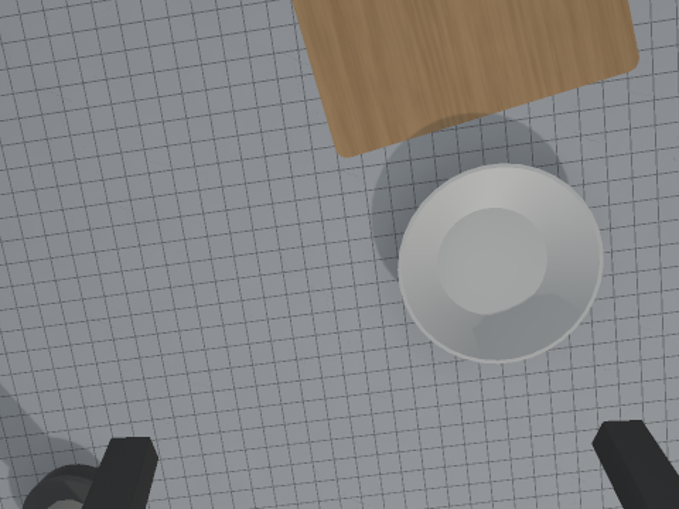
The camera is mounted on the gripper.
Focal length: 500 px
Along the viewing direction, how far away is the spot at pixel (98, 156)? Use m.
0.402 metres
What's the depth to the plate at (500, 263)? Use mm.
414 millimetres
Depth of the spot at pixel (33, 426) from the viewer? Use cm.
43.8 centimetres
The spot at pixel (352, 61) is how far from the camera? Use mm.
392 millimetres
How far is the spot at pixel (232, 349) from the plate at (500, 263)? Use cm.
23.6 centimetres
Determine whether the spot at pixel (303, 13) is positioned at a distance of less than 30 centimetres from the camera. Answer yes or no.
no
